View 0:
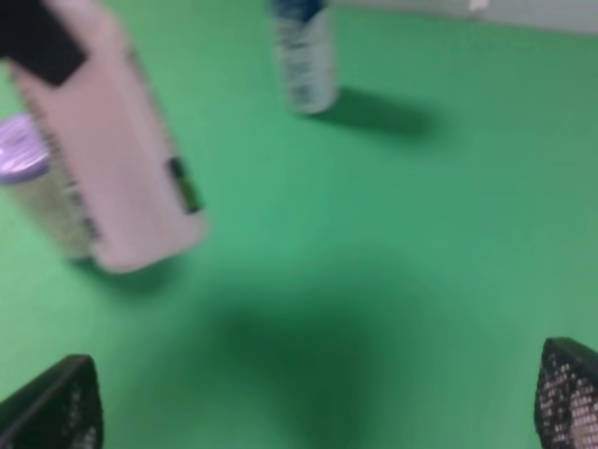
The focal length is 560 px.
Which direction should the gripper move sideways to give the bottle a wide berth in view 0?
right
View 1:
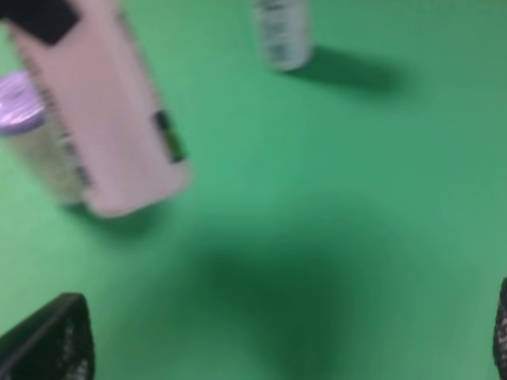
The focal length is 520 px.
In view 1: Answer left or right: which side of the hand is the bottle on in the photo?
left
